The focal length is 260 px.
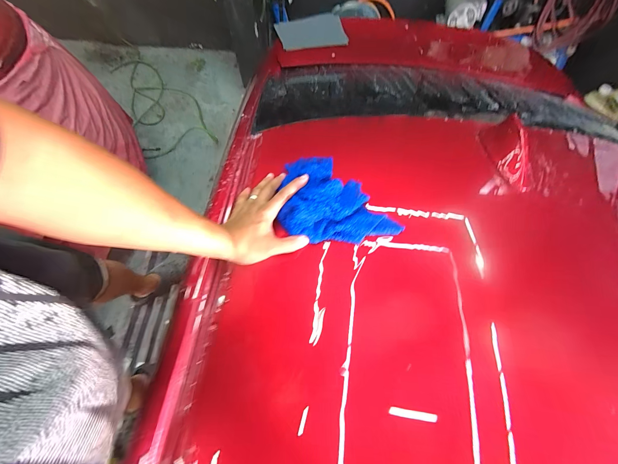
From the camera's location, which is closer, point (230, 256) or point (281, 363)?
point (230, 256)

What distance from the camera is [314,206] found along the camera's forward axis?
414 millimetres

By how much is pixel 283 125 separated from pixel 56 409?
59.6cm

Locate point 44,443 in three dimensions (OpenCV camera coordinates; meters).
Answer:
(-0.149, 0.119, 0.149)

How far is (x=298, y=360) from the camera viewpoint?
2.105ft

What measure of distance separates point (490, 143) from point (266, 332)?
651 millimetres

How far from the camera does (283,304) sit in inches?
26.93

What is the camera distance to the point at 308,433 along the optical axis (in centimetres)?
54.1

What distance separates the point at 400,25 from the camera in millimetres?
1211

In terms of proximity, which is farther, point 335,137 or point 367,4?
point 367,4

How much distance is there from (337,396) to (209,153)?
2.297m

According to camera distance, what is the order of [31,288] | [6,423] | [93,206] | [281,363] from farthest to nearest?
[281,363], [93,206], [31,288], [6,423]

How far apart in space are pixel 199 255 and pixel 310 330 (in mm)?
396

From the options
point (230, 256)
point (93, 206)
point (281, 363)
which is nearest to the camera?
point (93, 206)

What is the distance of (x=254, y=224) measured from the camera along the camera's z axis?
0.412 meters

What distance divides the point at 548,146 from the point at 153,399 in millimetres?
862

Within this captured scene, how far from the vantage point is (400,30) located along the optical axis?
1.191 meters

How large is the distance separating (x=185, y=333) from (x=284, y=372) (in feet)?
1.010

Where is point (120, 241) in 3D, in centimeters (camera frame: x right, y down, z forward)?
(-21.3, 1.1, 29.9)

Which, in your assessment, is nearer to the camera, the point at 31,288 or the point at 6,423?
the point at 6,423

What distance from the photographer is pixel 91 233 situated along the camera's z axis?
269 mm

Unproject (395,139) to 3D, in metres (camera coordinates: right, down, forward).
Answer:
(0.205, -0.217, 0.624)

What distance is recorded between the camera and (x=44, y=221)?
0.237 metres
